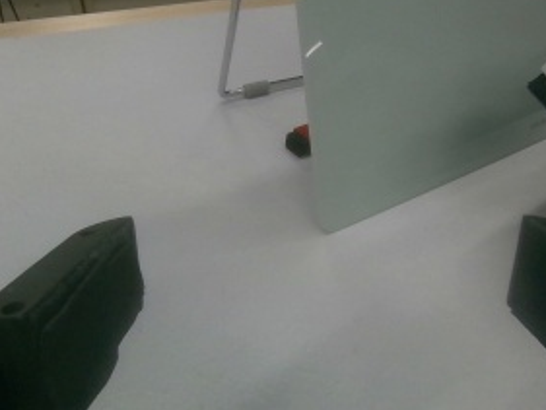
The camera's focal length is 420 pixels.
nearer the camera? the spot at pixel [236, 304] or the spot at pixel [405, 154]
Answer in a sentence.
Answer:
The closer one is the spot at pixel [236, 304].
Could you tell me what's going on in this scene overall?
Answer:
A pale grey-green panel with a rounded corner stands upright on a whitish tabletop, with a thin metal support behind it. A small red and black object peeks out from behind the panel. Dark gripper fingers show at the left and right edges.
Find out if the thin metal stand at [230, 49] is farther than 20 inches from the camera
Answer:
no
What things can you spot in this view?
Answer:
I can see a pale grey-green panel, a thin metal stand, a small red and black object partly hidden, and dark gripper fingers, all over a whitish surface.
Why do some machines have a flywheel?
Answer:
A flywheel stores rotational energy and helps keep the machine's speed steady.
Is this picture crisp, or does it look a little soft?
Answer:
A little soft and grainy
